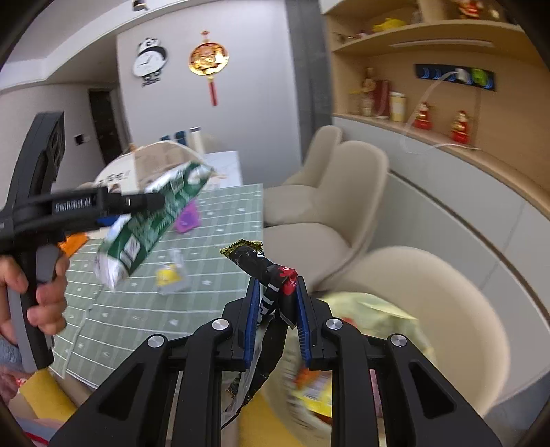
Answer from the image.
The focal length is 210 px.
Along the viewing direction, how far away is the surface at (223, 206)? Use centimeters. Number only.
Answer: 67
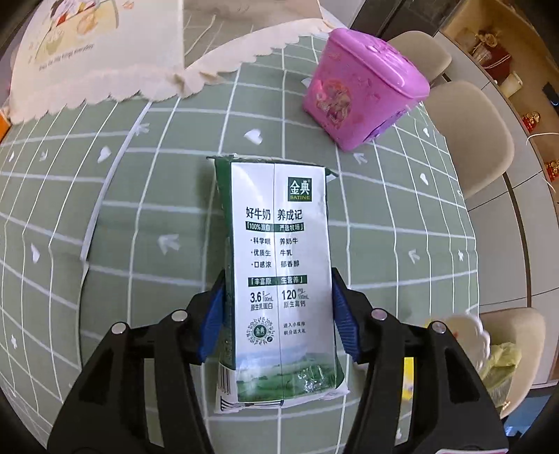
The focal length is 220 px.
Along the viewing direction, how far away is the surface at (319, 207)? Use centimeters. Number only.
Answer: 11
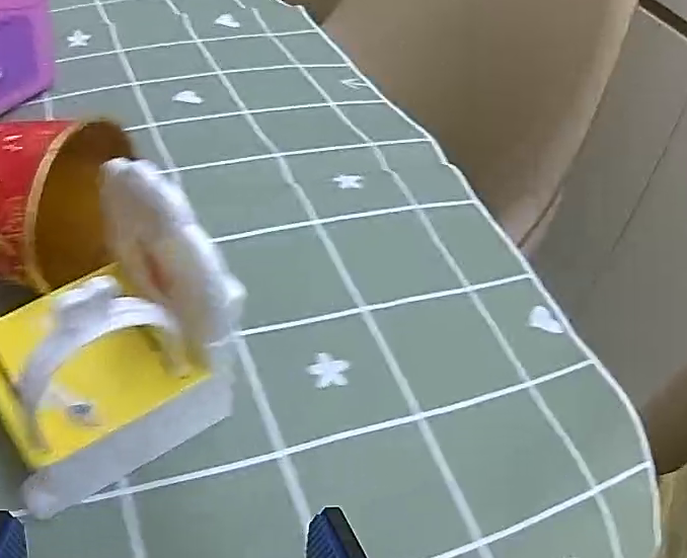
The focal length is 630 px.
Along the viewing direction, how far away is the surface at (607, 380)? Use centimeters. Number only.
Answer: 23
